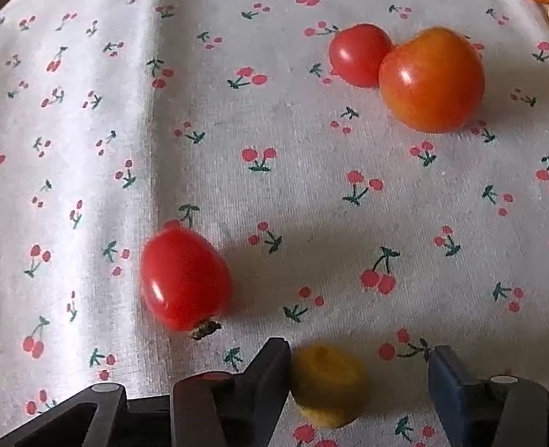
Question: With the spot at pixel (483, 406) as zero, what's the depth of the small yellowish fruit @ (329, 386)? Measure in meters. Leave out the unit.
Answer: 0.043

Question: Looking from the camera, how much further away is the spot at pixel (471, 115) than the spot at pixel (547, 343)? Measure in meters. Leave out the unit.
Answer: 0.029

Question: Can you tell if the spot at pixel (251, 79) is more than 0.11 metres away from the camera?
Answer: Yes.

Question: Please report the distance between the lens and the spot at pixel (132, 263). Measure in meters. Leave out the unit.
Answer: 0.183

Question: How far is the spot at pixel (547, 343) to the small yellowish fruit @ (329, 386)? Measure in meters. Leave out the unit.
Answer: 0.083

Question: Which object, the spot at pixel (445, 373) or the spot at pixel (388, 282), has more distance to the camera?
Answer: spot at pixel (388, 282)

